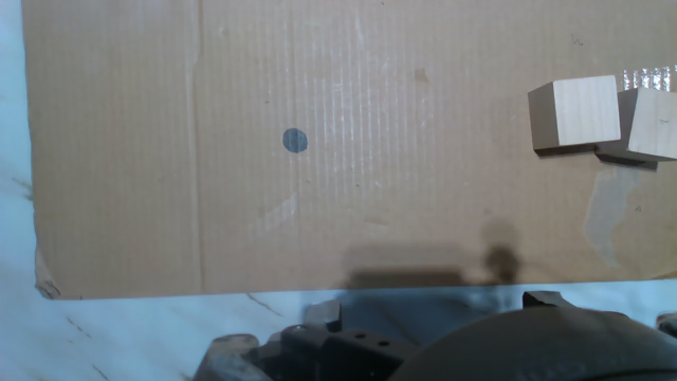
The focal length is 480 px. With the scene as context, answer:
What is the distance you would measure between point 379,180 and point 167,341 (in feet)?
0.768

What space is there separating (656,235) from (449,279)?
7.29 inches

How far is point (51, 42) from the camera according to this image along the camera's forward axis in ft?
1.356

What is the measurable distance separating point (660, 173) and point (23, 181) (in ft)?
1.818

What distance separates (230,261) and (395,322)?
15.5cm

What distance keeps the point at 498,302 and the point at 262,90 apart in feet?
0.909

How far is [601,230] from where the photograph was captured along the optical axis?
0.420 meters

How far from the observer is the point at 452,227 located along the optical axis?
421 millimetres

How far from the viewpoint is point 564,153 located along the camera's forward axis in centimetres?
41.9

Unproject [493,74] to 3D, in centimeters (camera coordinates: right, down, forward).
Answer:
(12.9, -10.4, 41.8)

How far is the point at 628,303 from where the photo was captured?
1.394 feet

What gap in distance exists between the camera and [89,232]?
42.0cm

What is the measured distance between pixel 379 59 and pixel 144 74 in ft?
0.668

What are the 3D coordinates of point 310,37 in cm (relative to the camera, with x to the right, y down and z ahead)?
(-3.1, -13.6, 41.7)

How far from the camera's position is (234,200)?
421mm

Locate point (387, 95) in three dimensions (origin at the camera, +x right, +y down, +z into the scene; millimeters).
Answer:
(37, -86, 419)

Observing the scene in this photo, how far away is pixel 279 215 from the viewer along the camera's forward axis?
0.421 meters

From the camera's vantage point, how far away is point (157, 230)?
1.381 feet
